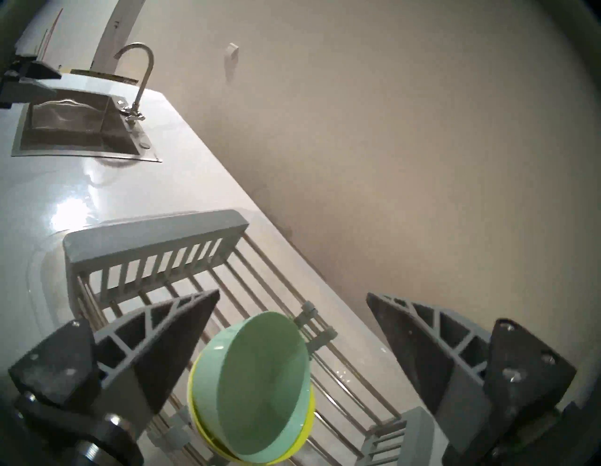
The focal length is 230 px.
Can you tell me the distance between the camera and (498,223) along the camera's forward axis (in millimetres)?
665

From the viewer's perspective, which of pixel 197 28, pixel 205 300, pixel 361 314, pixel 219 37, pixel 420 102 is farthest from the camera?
pixel 197 28

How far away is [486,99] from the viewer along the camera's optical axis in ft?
2.025

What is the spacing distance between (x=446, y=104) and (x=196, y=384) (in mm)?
962

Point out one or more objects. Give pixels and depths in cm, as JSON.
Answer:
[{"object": "yellow-rimmed bowl", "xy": [202, 419], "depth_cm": 14.0}, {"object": "slatted end basket", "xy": [156, 257], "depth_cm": 23.1}, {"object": "mint-green bowl", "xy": [263, 386], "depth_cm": 21.2}]

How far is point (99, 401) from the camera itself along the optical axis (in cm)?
4.0

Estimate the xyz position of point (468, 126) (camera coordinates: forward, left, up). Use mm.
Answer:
(669, -568, 344)

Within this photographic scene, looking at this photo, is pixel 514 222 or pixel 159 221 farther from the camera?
pixel 514 222

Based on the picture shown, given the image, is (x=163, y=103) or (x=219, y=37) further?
(x=219, y=37)

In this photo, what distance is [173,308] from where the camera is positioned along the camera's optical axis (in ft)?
0.265

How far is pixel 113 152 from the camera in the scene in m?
0.602

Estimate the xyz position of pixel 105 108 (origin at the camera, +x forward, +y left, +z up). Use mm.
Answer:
(738, 743, 472)

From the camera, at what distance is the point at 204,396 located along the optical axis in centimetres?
13.8

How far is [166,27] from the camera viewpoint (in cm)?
148.9

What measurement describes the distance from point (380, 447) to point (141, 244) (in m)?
0.367

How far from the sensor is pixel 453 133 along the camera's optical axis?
699 mm

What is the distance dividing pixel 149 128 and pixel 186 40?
3.580 feet

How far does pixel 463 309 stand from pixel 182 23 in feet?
7.909
